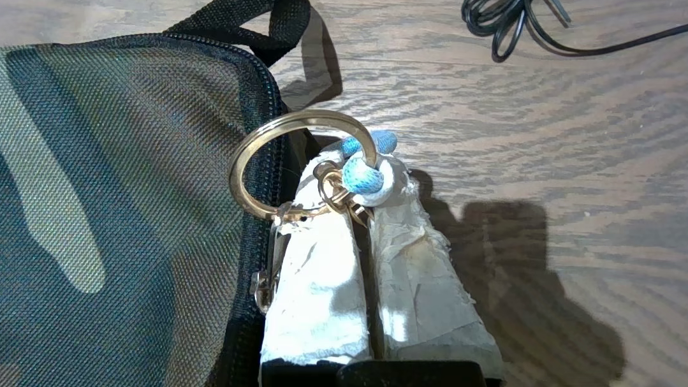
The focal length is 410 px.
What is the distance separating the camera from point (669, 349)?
267mm

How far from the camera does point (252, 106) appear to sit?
0.128 metres

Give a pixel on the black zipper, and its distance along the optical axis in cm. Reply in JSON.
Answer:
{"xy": [268, 105], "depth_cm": 13.0}

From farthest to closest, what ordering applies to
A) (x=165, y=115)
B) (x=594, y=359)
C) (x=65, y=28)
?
(x=65, y=28) → (x=594, y=359) → (x=165, y=115)

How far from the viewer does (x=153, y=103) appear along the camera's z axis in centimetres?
12.5

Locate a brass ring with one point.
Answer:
(239, 166)

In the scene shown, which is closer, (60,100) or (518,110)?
(60,100)

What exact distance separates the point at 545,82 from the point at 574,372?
19.2cm

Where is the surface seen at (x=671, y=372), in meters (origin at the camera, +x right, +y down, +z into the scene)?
(0.202, 0.111, 0.266)

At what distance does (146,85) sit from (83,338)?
3.40 inches

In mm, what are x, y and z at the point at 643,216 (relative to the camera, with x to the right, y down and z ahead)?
(193, 15, 275)

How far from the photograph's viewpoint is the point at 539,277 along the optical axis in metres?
0.280

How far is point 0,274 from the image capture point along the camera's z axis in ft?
0.445

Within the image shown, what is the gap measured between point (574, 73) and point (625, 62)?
0.032 meters

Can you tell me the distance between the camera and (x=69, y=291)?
0.435 feet

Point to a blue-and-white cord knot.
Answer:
(362, 175)

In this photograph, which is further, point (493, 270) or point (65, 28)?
point (65, 28)

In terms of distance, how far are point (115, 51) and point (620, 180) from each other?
29.8 cm

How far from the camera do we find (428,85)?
298 mm

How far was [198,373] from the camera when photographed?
0.411 ft
